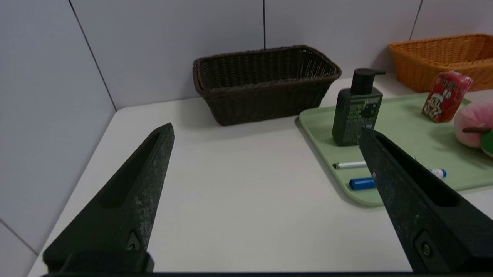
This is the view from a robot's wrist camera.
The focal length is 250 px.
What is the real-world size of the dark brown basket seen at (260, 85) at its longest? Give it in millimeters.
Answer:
279
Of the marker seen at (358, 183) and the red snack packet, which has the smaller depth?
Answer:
marker
